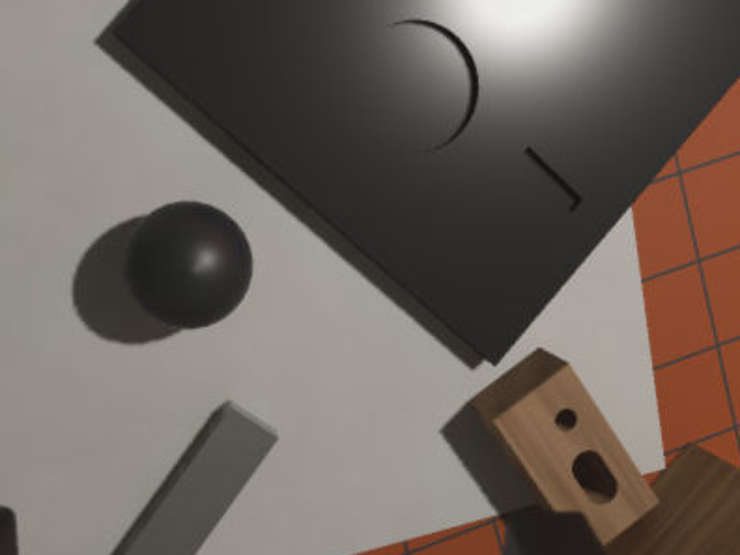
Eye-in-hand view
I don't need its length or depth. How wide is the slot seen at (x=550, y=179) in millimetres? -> 6
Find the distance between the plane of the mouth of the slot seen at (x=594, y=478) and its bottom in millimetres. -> 20
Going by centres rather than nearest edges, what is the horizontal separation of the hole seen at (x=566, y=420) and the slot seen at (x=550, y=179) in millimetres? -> 81
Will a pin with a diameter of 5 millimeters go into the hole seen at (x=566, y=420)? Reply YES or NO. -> YES.
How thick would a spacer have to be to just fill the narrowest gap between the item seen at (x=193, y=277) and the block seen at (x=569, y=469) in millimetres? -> 94
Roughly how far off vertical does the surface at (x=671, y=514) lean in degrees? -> 0
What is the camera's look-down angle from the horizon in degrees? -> 74
